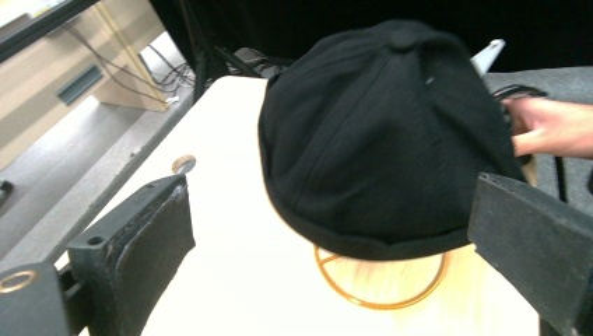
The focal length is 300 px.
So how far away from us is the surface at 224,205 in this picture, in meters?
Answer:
0.465 m.
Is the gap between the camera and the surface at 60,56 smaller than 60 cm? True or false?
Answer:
False.
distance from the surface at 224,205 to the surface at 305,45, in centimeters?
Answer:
118.9 cm.
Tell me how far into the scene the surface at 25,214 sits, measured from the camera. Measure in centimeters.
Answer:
136.7 cm.
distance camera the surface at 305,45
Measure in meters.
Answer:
1.453 m.
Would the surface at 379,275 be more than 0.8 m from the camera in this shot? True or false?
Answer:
False.
